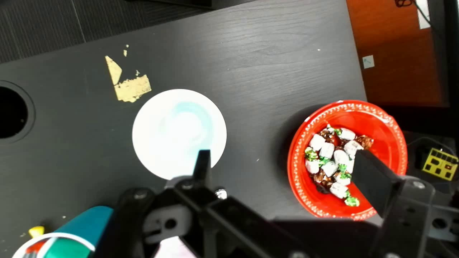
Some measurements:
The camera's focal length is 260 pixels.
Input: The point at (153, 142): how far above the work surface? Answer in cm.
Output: 12.1 cm
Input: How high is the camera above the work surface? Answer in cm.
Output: 39.6 cm
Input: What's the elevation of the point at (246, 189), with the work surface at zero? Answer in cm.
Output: 0.0 cm
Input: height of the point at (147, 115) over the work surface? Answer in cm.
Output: 12.2 cm
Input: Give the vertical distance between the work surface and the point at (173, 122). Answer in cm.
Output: 11.5 cm
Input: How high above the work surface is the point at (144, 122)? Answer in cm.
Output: 12.2 cm
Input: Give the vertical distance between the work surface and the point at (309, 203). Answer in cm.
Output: 5.9 cm
